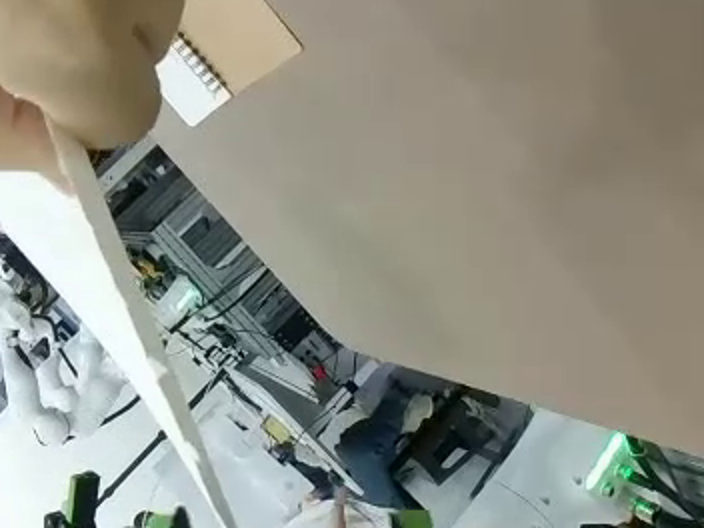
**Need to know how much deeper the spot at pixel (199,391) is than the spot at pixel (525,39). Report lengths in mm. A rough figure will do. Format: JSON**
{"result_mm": 2633}

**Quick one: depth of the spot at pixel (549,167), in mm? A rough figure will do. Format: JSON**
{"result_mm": 343}

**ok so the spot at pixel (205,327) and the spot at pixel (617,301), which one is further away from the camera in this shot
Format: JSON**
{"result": "spot at pixel (205,327)"}

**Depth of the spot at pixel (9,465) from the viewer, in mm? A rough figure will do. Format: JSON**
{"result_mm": 4064}

